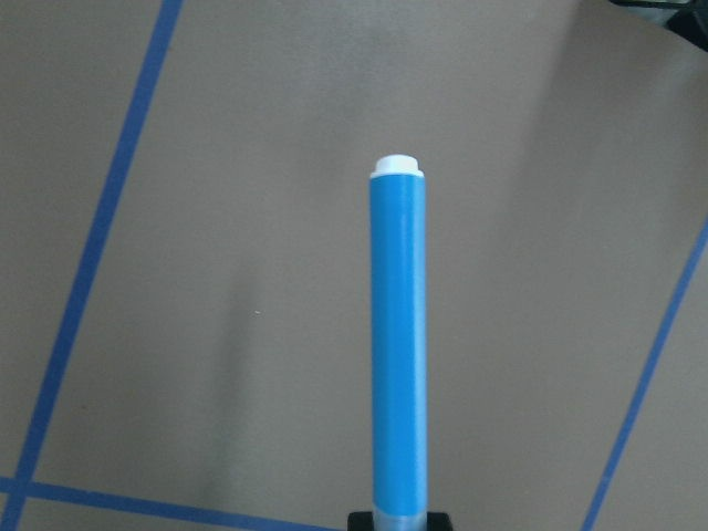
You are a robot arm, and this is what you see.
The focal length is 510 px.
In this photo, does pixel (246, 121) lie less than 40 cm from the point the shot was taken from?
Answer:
Yes.
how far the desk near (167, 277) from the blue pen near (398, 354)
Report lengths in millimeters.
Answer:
About 211 mm, straight-line.
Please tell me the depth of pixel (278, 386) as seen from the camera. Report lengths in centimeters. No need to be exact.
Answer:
Pixel (278, 386) sits about 32 cm away.
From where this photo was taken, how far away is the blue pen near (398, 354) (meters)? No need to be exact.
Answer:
It's 0.13 m away.
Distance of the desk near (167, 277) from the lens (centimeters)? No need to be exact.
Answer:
It's 30 cm away.
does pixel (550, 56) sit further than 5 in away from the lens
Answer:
Yes.
